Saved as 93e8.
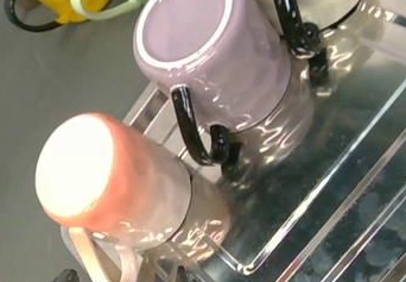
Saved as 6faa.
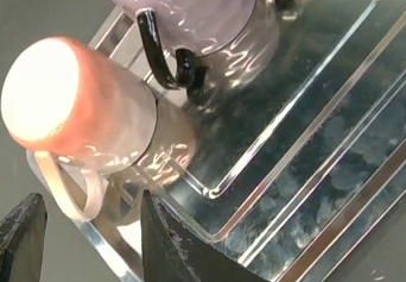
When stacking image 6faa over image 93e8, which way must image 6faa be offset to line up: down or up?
down
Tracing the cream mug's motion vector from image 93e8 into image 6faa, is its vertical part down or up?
up
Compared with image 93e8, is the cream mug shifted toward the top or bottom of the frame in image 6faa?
top
